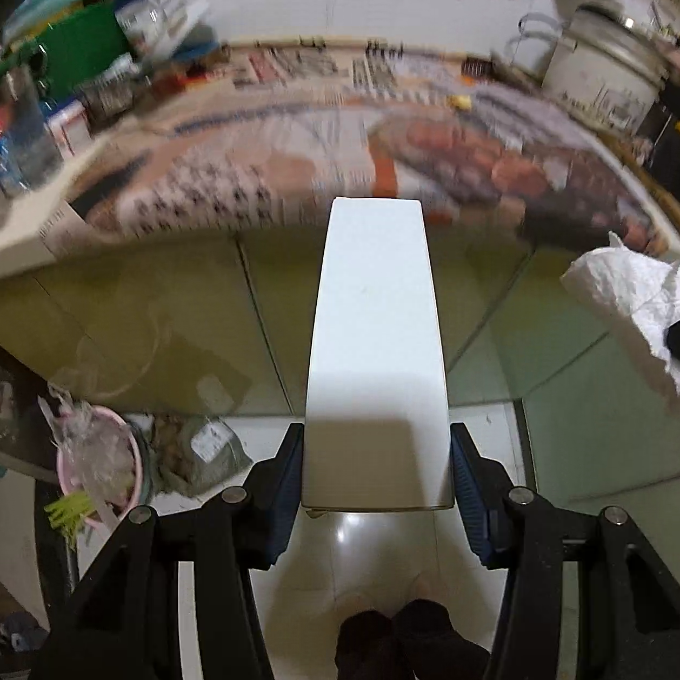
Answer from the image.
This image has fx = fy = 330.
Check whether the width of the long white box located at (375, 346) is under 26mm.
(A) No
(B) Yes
A
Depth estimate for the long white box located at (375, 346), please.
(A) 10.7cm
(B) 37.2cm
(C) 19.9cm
A
